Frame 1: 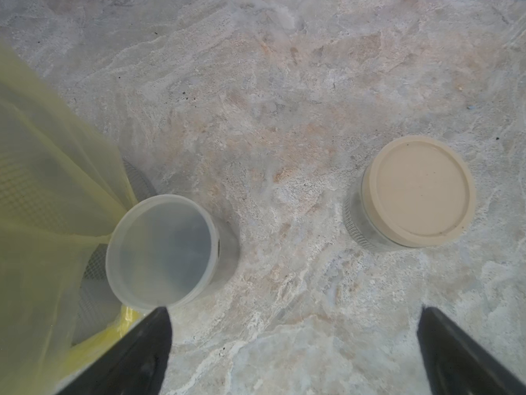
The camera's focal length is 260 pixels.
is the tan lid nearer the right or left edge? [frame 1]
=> right
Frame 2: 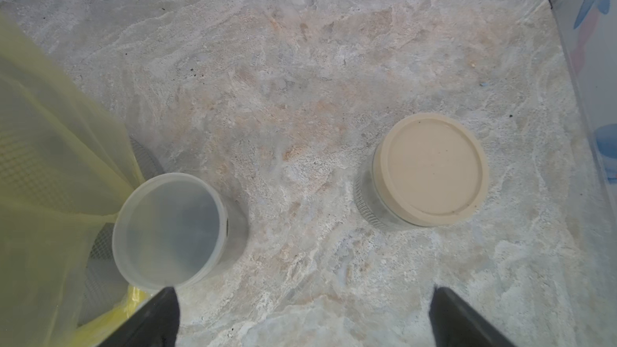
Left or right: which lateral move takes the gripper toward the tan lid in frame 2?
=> right
